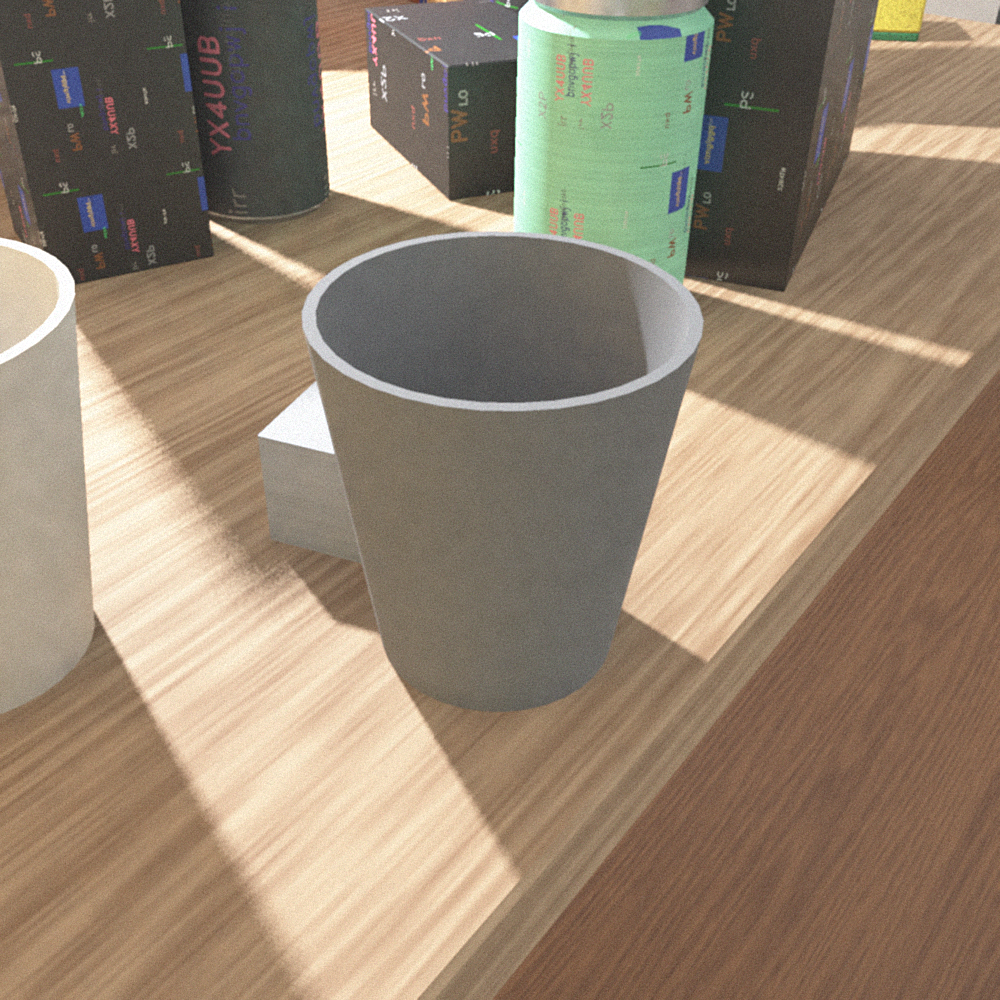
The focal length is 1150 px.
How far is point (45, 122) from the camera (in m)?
0.447
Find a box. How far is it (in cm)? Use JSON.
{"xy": [447, 91], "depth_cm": 54.2}
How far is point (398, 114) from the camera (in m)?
0.614
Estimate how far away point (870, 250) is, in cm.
53.1
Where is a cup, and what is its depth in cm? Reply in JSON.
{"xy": [499, 488], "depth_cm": 23.6}
